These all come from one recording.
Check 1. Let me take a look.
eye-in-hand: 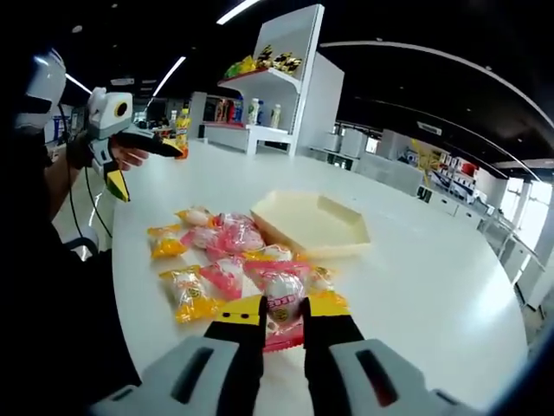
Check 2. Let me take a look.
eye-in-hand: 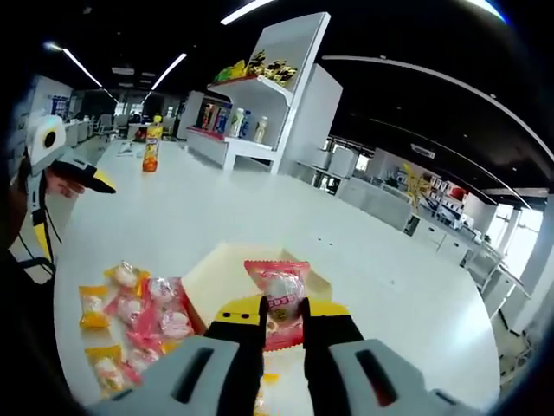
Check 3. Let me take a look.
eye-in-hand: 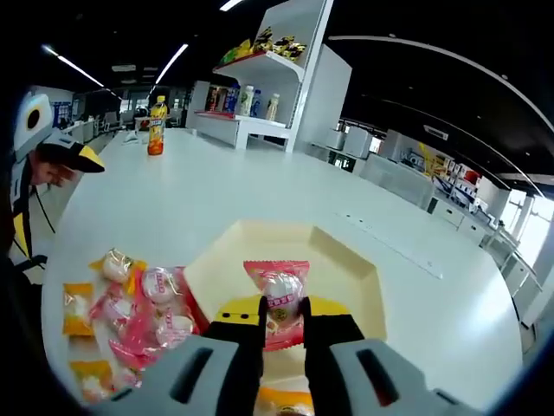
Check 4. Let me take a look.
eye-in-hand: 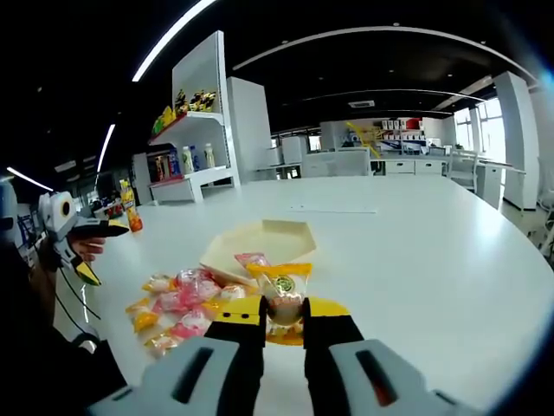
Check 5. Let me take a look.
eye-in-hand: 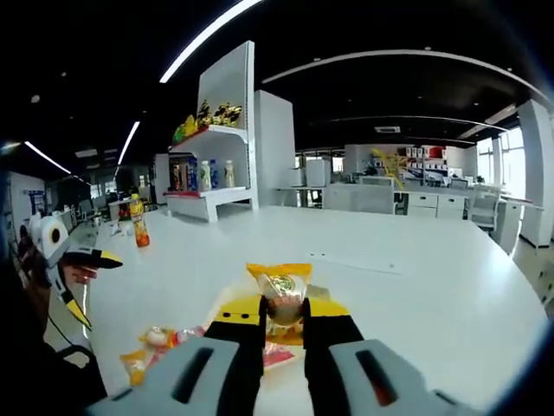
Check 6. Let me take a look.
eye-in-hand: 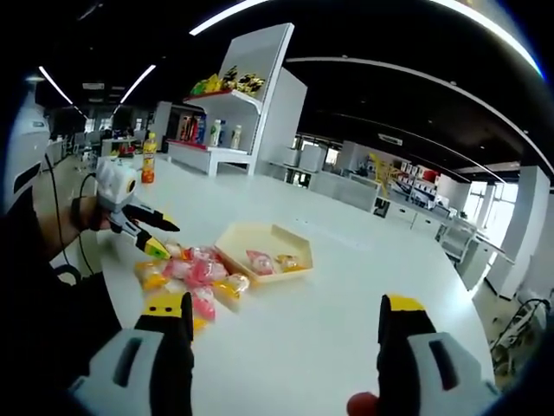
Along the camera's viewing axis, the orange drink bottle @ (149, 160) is 599 millimeters out.
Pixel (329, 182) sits 1227 millimeters from the camera.
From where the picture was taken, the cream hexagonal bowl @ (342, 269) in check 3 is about 226 millimeters away.
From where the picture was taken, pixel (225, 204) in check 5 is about 1492 millimeters away.
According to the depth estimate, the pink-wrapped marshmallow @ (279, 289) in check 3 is 110 millimeters from the camera.
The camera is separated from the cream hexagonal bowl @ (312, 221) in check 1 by 345 millimeters.
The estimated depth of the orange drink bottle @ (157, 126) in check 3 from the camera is 468 millimeters.
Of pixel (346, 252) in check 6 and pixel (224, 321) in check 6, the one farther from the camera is pixel (346, 252) in check 6.
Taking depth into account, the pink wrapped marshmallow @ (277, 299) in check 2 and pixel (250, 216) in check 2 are 398 millimeters apart.
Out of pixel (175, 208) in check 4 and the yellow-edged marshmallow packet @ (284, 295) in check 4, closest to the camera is the yellow-edged marshmallow packet @ (284, 295) in check 4.
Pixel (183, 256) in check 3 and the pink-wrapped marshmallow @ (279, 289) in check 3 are 145 millimeters apart.
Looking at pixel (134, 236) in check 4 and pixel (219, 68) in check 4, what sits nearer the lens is pixel (134, 236) in check 4.
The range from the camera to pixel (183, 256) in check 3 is 191 millimeters.
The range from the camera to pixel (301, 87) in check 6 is 3160 millimeters.
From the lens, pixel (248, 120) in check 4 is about 2885 millimeters away.
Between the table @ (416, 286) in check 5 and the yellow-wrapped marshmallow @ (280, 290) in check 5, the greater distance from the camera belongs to the table.
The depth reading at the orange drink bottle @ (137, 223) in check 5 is 548 millimeters.
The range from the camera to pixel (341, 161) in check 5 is 6000 millimeters.
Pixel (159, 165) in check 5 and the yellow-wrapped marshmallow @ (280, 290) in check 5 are 7073 millimeters apart.
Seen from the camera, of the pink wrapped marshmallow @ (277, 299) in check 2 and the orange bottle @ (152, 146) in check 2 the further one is the orange bottle.
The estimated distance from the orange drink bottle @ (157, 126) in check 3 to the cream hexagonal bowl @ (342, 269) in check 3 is 676 millimeters.
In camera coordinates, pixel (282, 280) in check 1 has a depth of 113 millimeters.
